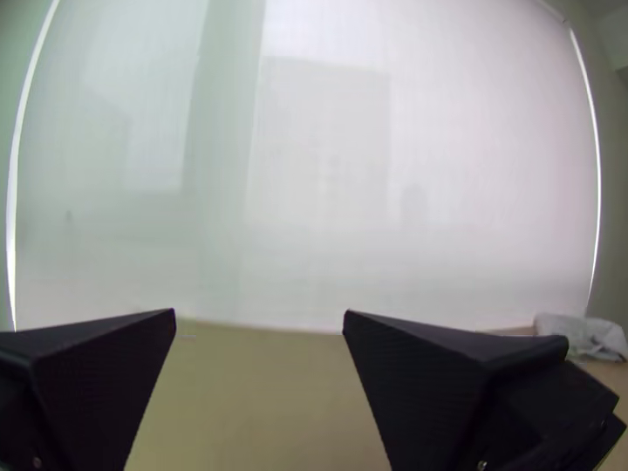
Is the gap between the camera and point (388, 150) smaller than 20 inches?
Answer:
no
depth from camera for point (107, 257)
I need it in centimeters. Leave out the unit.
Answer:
51.2
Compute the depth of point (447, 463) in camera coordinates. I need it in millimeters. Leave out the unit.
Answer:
47
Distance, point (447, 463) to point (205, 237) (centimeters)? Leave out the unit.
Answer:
55.4
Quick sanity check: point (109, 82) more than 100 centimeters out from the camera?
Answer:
no
